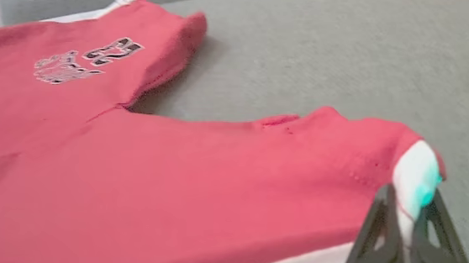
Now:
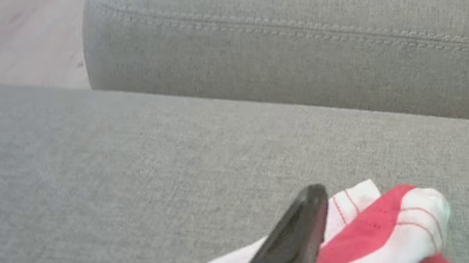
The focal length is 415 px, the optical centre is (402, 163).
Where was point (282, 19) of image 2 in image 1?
out of view
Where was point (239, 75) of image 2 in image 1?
hidden
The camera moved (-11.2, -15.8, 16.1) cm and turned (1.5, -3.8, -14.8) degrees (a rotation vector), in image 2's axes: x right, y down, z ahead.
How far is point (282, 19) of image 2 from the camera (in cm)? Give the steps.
Same point in image 1: out of view, so can't triangulate
Depth ≈ 31.0 cm
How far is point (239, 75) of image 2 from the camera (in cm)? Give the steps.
Same point in image 1: hidden, so can't triangulate
Depth ≈ 32.0 cm
